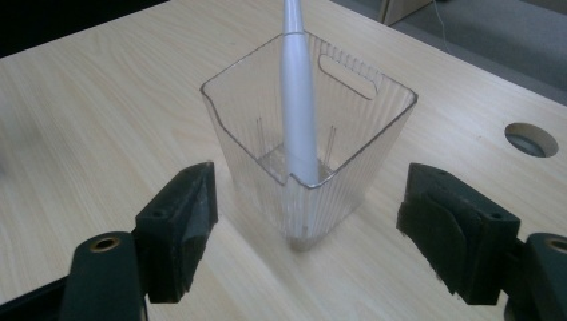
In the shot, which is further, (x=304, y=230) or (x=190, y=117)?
(x=190, y=117)

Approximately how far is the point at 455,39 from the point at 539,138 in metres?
1.639

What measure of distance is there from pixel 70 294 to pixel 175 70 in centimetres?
37.0

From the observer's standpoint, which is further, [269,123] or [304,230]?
[269,123]

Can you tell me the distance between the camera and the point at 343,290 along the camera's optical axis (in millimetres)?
215

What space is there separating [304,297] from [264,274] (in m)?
0.034

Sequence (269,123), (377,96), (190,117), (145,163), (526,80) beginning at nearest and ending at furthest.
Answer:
(377,96) → (269,123) → (145,163) → (190,117) → (526,80)

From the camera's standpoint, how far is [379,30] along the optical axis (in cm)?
43.9

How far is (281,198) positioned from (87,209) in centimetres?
18.7

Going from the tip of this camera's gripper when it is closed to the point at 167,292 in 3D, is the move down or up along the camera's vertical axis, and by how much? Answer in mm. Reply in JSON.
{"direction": "down", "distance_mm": 23}

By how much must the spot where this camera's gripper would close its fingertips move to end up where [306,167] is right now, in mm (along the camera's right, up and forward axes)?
(9, 4, 96)

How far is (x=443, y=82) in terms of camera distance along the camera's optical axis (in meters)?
0.363

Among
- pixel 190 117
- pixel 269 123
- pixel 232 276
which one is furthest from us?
pixel 190 117

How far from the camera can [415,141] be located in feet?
0.995

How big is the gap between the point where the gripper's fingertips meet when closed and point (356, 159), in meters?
0.053

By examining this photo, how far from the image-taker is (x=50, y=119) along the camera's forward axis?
1.054ft

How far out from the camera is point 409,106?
166 millimetres

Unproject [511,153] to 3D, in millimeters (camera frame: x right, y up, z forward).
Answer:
(235, 8, 294)

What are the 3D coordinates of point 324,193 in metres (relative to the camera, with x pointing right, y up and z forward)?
(0.023, -0.017, 0.156)

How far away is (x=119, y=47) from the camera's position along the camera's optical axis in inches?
16.09

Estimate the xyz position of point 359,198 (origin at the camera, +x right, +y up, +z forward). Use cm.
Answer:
(6.2, -3.0, 23.4)

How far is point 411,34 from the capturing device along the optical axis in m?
1.670

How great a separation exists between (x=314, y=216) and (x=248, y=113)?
0.107 meters

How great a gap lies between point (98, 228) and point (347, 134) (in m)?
0.223

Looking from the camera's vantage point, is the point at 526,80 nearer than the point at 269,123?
No

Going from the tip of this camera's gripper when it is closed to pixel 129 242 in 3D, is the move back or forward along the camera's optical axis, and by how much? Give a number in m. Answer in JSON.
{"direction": "back", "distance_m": 0.049}

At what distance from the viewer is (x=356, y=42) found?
1.374ft
